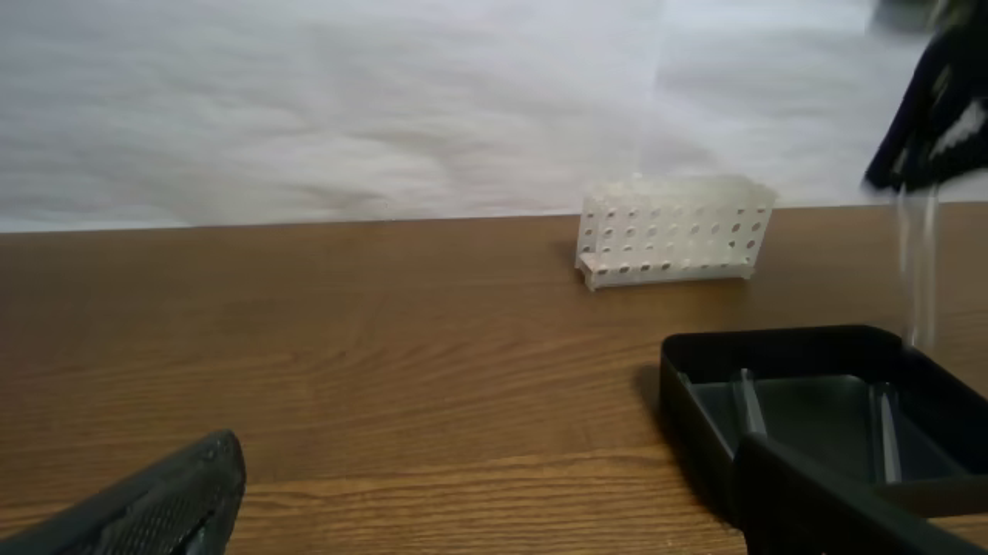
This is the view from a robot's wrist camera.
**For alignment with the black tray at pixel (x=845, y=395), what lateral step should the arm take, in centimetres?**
Right by 25.7 centimetres

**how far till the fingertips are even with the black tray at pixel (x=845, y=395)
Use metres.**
Roughly 0.223 metres

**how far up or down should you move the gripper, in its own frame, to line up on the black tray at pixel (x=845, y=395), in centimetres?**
Down by 16.2 centimetres

